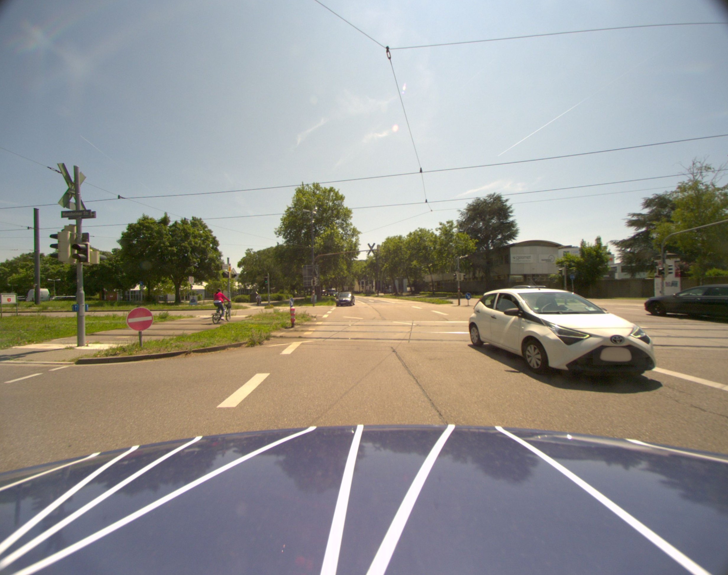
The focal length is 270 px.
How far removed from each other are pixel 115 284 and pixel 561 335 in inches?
2426

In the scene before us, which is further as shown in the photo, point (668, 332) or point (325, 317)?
point (325, 317)

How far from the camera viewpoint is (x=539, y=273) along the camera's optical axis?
1860 inches

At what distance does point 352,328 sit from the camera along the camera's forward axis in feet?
37.9

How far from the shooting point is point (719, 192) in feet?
87.0

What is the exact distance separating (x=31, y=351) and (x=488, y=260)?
175 ft

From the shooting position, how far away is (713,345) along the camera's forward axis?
7290 mm

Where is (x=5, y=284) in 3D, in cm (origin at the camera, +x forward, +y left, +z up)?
(7604, 10272, 79)

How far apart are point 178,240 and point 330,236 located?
19529 mm

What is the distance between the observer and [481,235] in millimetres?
46501

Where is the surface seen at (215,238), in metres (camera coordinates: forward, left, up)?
(41.30, 22.78, 7.57)

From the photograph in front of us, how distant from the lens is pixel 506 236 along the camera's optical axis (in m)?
45.3

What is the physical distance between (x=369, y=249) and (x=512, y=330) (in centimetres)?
2277

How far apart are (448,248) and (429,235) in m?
4.59

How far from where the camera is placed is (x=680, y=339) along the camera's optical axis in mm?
8116

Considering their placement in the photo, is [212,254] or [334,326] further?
[212,254]

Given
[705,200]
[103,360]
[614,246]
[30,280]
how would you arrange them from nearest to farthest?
[103,360] < [705,200] < [614,246] < [30,280]

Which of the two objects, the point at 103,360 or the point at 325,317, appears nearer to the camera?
the point at 103,360

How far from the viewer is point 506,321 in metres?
5.63

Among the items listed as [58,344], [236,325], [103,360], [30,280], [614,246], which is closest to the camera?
[103,360]

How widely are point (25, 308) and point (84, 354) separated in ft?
121

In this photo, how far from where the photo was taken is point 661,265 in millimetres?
23906

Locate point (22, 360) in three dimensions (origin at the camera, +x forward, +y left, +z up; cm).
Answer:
(681, 879, -188)
